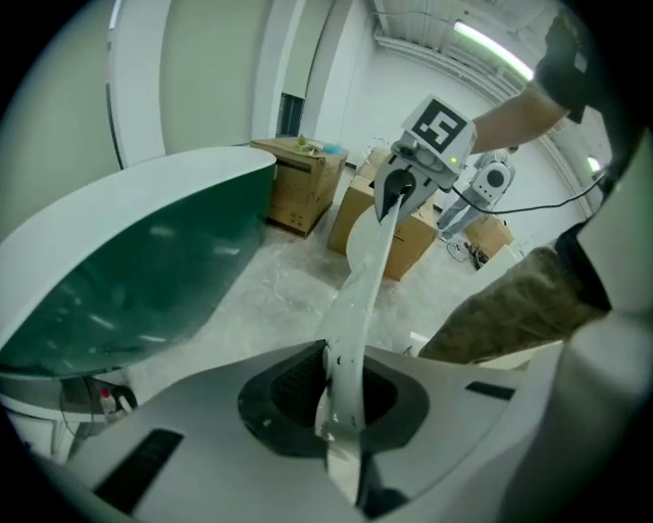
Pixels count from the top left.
Measured from the camera, the spot at x=354, y=153 is 108.0 inches away.
Measured from the camera, the spot at x=275, y=188 is 34.3 inches away.
Measured from the camera, the spot at x=263, y=258 is 34.8 inches away.
Measured from the camera, the spot at x=218, y=284 is 22.1 inches away.
Measured from the camera, the spot at x=253, y=352 is 21.4 inches away.
Measured from the camera, the spot at x=460, y=283 is 51.3 inches away.
From the lens, the spot at x=253, y=134 is about 42.1 inches away.
Going straight from the spot at x=253, y=134 to the spot at x=460, y=283 covers 97.4 inches.
